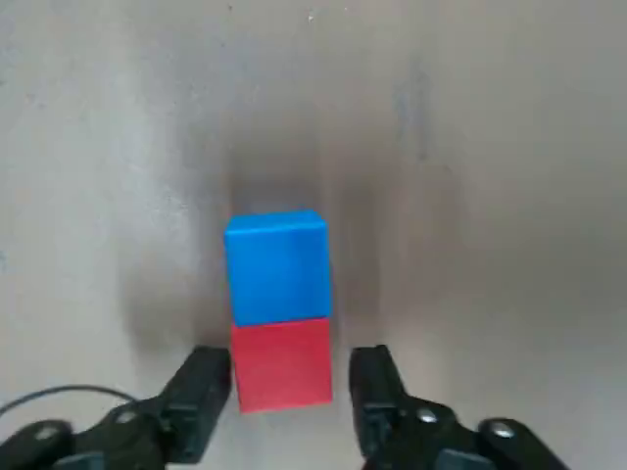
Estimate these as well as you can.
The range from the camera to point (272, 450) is 18.1 cm.
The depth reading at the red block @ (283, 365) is 13.7 cm.
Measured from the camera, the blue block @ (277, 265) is 12.8 cm away.
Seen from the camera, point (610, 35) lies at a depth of 16.6 cm.
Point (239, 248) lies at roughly 12.6 cm from the camera.
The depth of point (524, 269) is 18.1 cm.
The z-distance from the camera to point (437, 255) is 17.4 cm.
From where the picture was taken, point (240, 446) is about 17.8 cm away.
